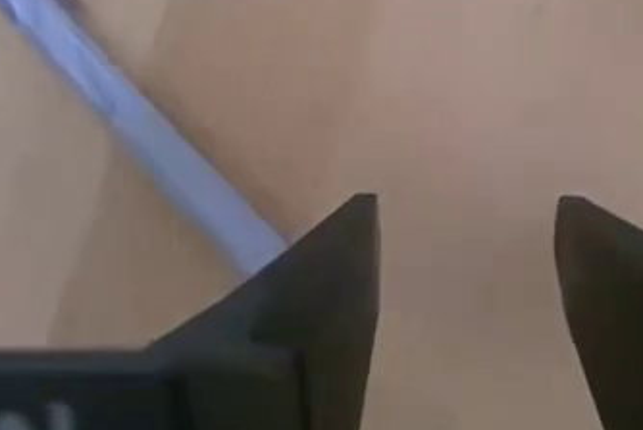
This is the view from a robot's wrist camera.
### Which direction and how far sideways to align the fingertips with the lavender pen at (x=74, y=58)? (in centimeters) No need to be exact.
left: 8 centimeters

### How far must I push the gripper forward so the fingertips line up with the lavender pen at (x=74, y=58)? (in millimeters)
39 millimeters

